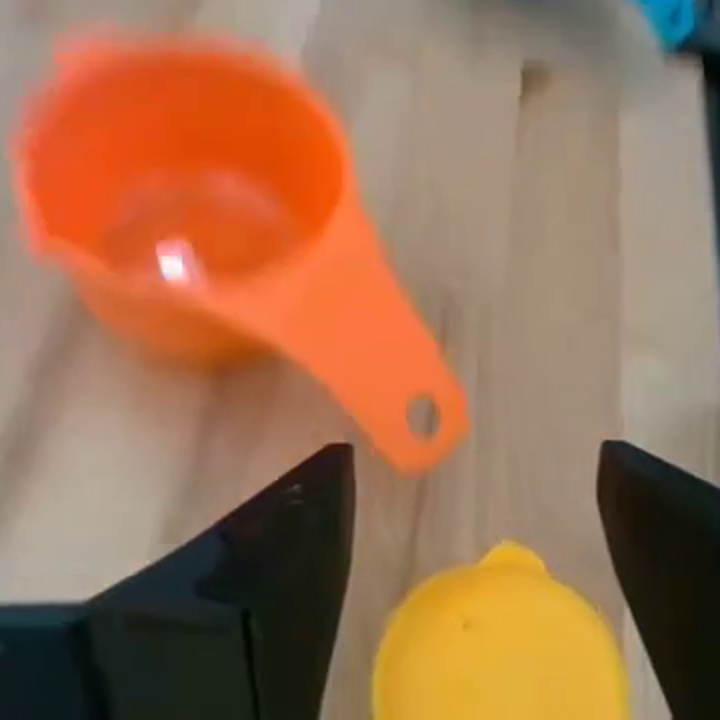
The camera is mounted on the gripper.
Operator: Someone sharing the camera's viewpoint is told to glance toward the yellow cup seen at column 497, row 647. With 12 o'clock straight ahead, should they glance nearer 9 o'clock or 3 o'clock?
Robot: 3 o'clock
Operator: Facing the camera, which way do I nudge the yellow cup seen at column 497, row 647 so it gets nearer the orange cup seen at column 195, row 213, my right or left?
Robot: right
